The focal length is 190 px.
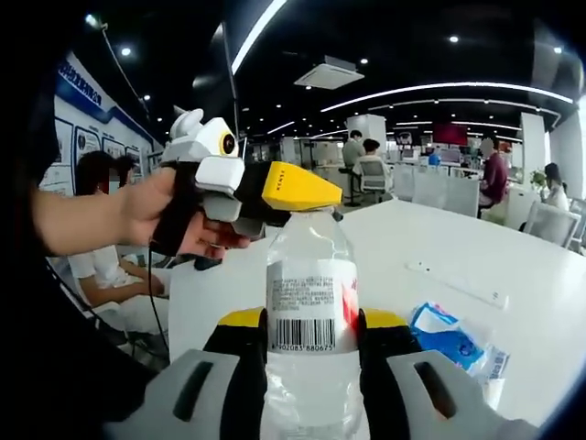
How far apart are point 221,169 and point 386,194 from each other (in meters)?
2.945

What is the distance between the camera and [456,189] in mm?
918

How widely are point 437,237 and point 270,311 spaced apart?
676 mm

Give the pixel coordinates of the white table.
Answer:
(531, 266)

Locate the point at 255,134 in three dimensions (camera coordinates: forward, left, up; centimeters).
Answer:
(549.4, 162.3, 279.6)

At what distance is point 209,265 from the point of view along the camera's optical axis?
1.730 feet

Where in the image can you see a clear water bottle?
(311, 275)

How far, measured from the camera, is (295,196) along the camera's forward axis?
0.113 m

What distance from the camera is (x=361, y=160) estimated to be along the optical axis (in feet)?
9.447

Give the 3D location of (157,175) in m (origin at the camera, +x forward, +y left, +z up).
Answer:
(0.124, 0.127, 0.040)

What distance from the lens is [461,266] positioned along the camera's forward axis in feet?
1.304

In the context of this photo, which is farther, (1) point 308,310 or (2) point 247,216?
(2) point 247,216

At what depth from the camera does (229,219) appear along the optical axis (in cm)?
12.4

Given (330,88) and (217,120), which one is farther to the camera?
(330,88)

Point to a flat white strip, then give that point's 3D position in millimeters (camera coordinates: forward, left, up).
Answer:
[458, 282], at (344, -361, -143)

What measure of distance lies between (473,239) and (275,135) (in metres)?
5.941

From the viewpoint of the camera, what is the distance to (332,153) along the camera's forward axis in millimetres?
5219

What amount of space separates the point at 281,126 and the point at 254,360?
20.219 ft

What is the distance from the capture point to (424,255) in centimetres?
48.6

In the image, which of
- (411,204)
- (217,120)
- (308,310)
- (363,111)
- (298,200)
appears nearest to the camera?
(308,310)
